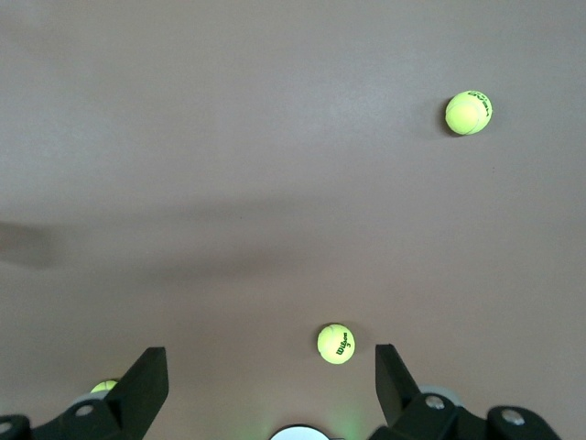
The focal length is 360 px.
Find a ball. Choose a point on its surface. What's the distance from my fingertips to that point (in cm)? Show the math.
Where the fingertips would meet: pixel (271, 350), depth ≈ 16.4 cm
Ball: pixel (469, 110), depth ≈ 54.1 cm
Ahead = object depth - fingertip depth = 54.1 - 16.4 = 37.7 cm
Right of the fingertips ≈ 27.8 cm
Down from the fingertips ≈ -23.0 cm
Total distance = √(ahead² + right² + down²) = √(37.7² + 27.8² + (-23.0)²) = 52.2 cm
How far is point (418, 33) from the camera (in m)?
0.568
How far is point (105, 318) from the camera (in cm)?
69.1
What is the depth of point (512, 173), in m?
0.610
